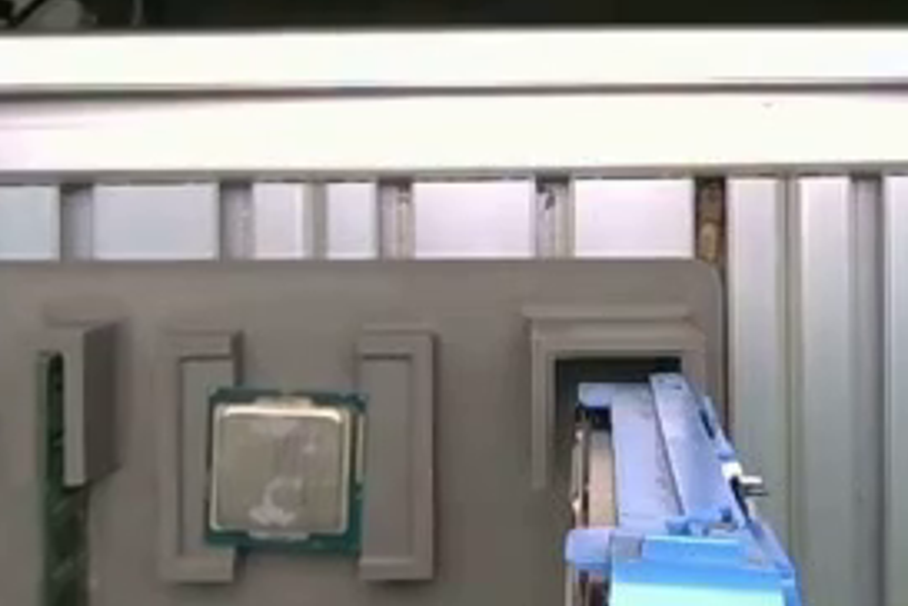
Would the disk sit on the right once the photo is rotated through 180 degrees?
no
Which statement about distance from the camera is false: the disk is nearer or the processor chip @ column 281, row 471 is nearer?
the processor chip is nearer
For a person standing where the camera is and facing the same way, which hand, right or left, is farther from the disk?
left
